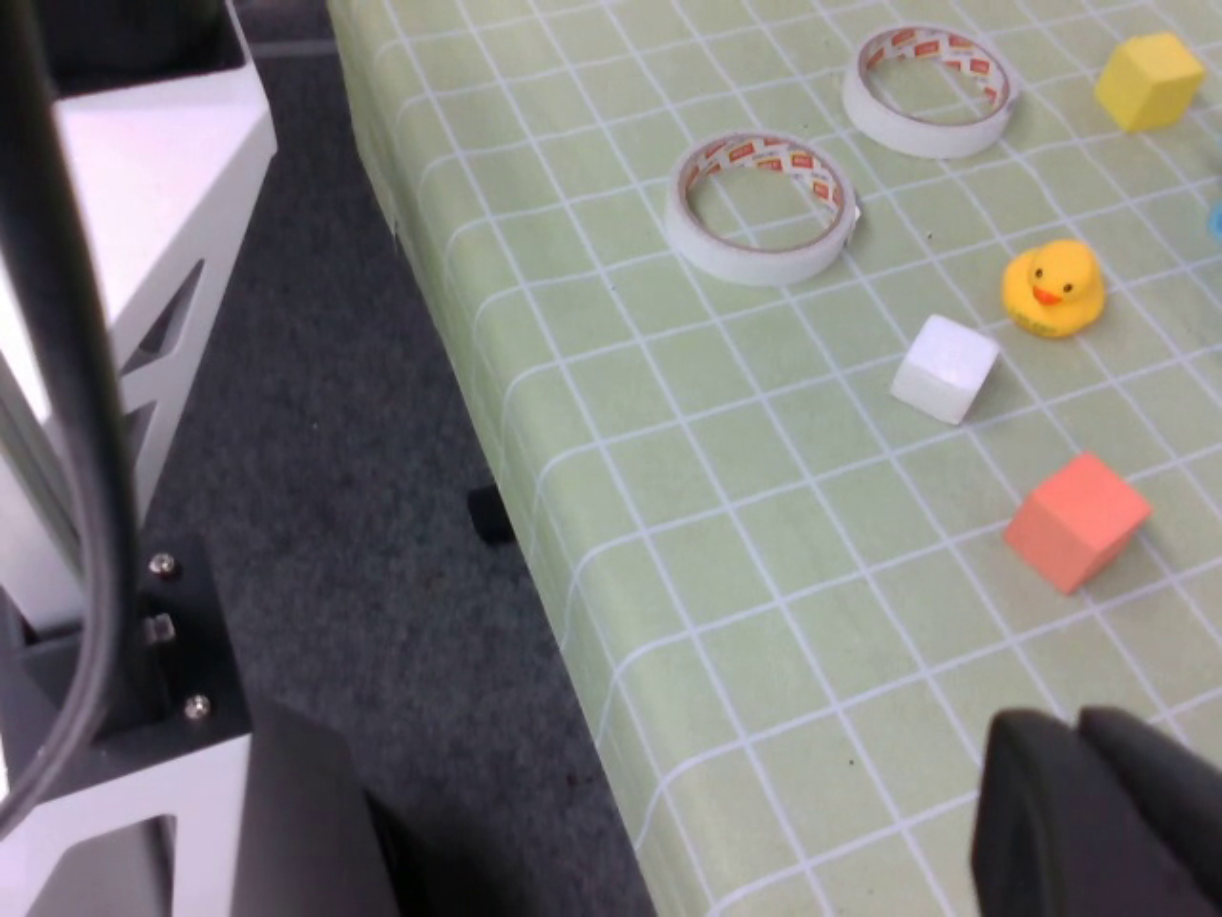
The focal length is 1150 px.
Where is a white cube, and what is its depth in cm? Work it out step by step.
Position in the image: (948, 362)
Edge pixels: (923, 409), (966, 328)
Span in the image = sqrt((966 - 923)^2 + (409 - 328)^2) = 92 px
Actual span: about 4.0 cm
Depth = focal length * actual span / span in the image = 1150 * 4.0 / 92 = 50.0 cm
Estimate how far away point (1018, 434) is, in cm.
52.6
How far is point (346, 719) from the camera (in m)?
1.140
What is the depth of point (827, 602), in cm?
47.6
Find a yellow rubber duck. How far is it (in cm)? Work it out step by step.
Position in the image: (1054, 291)
Edge pixels: (1037, 249), (1070, 333)
Span in the image = sqrt((1070 - 1037)^2 + (333 - 249)^2) = 90 px
Actual span: about 4.2 cm
Depth = focal length * actual span / span in the image = 1150 * 4.2 / 90 = 53.7 cm
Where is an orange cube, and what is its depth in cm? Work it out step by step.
Position in the image: (1072, 526)
Edge pixels: (1035, 569), (1115, 477)
Span in the image = sqrt((1115 - 1035)^2 + (569 - 477)^2) = 122 px
Actual span: about 4.9 cm
Depth = focal length * actual span / span in the image = 1150 * 4.9 / 122 = 46.2 cm
